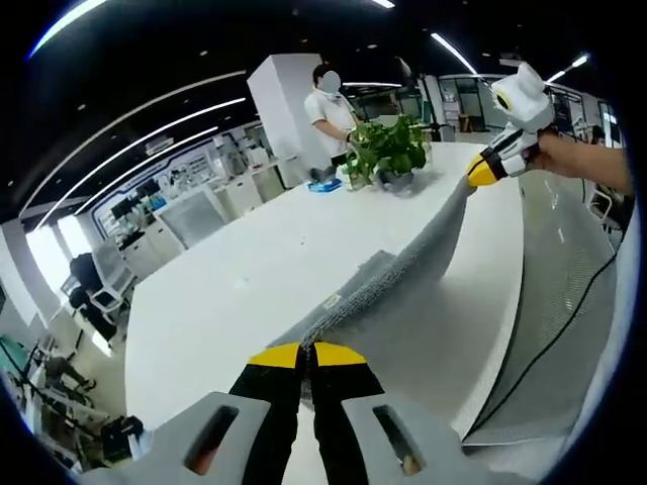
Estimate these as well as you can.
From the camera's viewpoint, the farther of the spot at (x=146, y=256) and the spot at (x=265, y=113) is the spot at (x=265, y=113).
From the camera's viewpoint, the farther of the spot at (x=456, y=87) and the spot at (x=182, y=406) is the spot at (x=456, y=87).
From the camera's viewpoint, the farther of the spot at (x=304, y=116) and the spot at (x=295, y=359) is the spot at (x=304, y=116).
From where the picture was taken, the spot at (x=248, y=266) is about 2.1 feet away.
